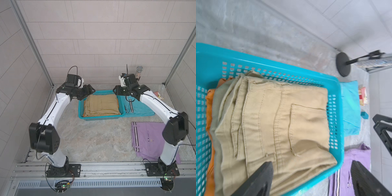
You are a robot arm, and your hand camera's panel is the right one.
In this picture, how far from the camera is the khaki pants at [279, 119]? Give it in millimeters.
262 mm
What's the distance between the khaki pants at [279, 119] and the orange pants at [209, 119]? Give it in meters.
0.121 m
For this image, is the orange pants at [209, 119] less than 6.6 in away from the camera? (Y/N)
N
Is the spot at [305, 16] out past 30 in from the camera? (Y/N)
N
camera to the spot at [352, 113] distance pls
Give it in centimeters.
46.3 cm
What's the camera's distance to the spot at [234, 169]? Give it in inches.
8.0 in
